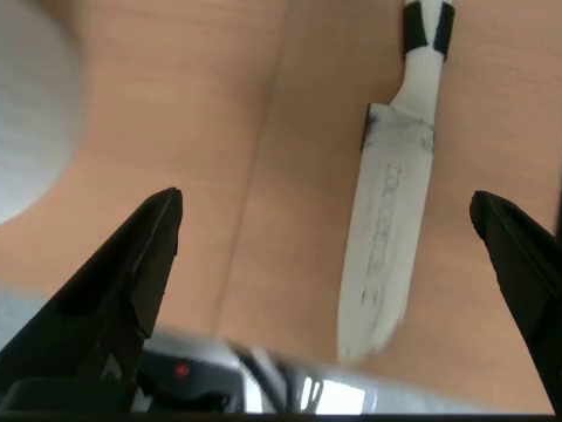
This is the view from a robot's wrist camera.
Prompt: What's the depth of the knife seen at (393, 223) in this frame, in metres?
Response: Around 0.222 metres

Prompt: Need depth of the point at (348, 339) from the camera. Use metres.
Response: Around 0.215 metres

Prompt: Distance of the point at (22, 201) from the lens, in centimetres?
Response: Around 25.2 centimetres

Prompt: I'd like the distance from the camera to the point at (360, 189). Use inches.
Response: Around 9.0 inches

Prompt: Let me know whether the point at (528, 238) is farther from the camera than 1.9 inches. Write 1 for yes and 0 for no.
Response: 1

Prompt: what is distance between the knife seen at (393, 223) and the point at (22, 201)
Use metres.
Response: Around 0.234 metres

